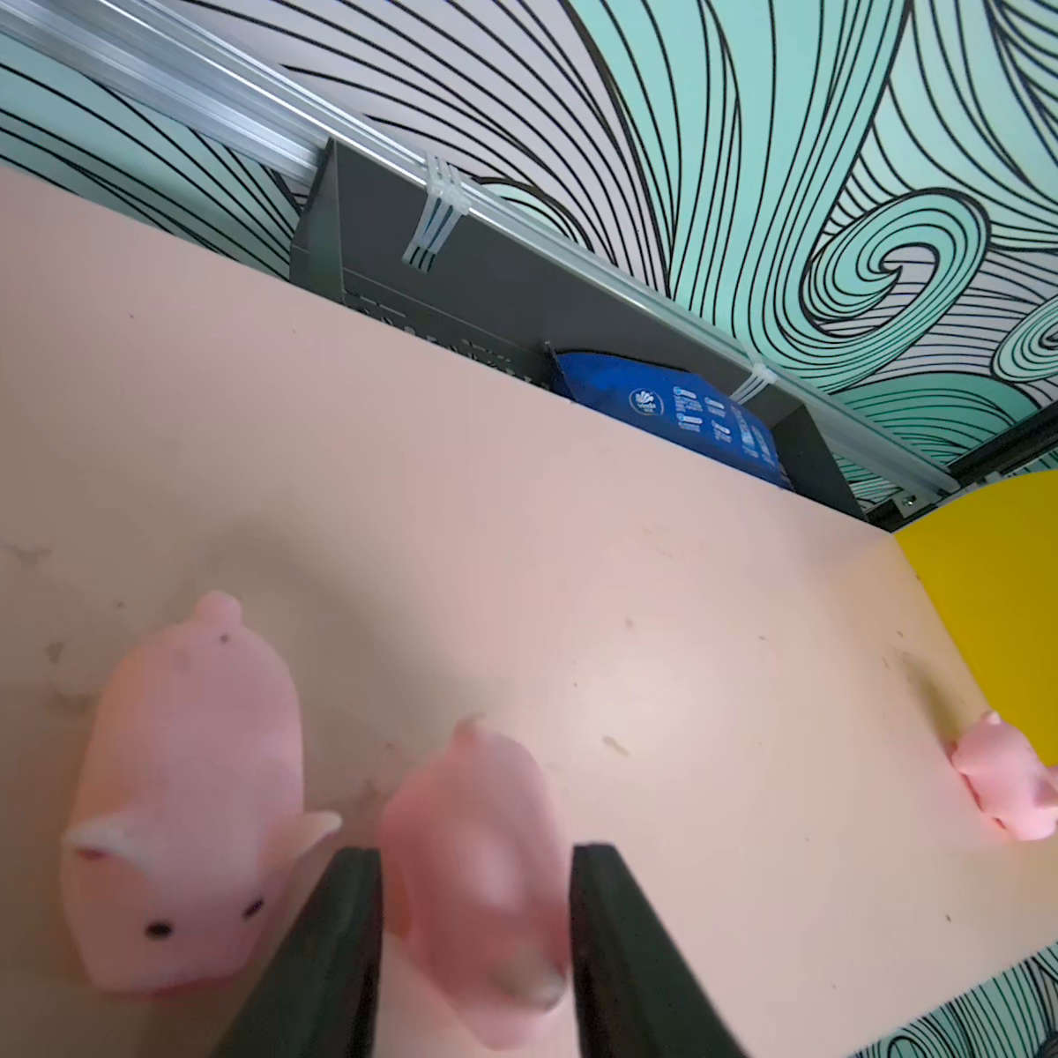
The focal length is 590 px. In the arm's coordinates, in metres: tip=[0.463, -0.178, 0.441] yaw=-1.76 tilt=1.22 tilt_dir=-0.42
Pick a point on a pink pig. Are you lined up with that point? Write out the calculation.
Pink pig: at (189, 821)
Where the gripper would land if lowered straight down: (476, 875)
Error right in the picture ≈ -0.044 m
Error up in the picture ≈ 0.002 m
Picture right, in the arm's axes = (cos(yaw), sin(yaw)) = (cos(-1.76), sin(-1.76)) = (-0.188, -0.982)
Picture up, in the arm's axes = (-sin(yaw), cos(yaw)) = (0.982, -0.188)
Move = error right × picture right + error up × picture up = -0.044 × (-0.188, -0.982) + 0.002 × (0.982, -0.188) = (0.010, 0.043) m
New position = tip + move = (0.463, -0.178) + (0.010, 0.043) = (0.473, -0.135) m
Length of the move = √(0.010² + 0.043²) = 0.044 m
Lined up (within 0.02 m)? 0.044 ≥ 0.02, so no
